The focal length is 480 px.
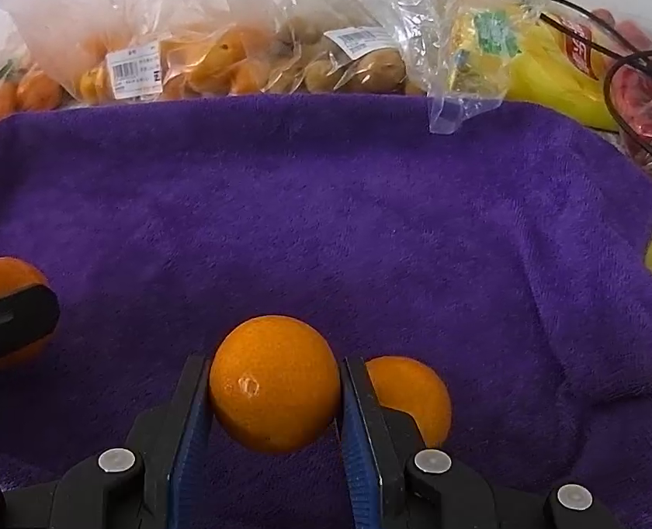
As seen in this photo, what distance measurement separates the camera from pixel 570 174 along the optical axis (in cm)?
18.1

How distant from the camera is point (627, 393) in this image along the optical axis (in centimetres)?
11.5

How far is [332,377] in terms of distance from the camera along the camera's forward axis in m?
0.11

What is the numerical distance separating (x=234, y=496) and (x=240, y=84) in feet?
0.79

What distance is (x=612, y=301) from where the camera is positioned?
136 millimetres

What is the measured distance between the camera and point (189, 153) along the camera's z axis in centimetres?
24.9

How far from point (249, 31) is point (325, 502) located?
0.27 m

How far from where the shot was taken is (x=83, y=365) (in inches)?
6.60

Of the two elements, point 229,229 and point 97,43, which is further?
point 97,43

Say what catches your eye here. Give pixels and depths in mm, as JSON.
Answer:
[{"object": "smaller orange", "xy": [274, 389], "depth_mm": 98}]

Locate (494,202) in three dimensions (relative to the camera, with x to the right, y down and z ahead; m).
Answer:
(0.078, -0.028, 0.210)

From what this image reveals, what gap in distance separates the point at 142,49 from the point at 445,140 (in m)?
0.22

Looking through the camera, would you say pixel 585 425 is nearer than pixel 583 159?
Yes

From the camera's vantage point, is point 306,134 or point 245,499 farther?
point 306,134

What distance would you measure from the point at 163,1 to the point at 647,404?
30.4 cm

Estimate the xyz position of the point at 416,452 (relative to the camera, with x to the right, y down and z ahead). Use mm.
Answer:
(17, 35, 84)

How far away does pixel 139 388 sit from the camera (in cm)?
16.1

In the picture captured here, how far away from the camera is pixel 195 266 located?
0.658 feet
